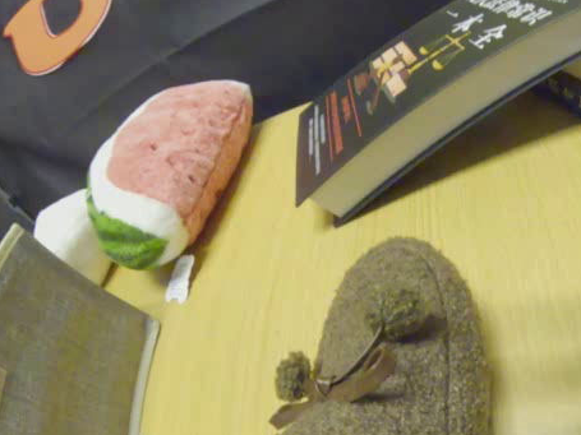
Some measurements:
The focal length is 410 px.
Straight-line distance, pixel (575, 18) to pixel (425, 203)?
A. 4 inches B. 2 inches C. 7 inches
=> C
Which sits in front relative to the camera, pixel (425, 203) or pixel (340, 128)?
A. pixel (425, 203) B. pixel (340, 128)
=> A
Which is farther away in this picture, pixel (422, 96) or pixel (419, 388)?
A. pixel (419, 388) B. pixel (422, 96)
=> B
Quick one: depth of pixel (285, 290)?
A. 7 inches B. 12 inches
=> B
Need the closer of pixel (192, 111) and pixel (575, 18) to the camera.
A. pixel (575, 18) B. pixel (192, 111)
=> A
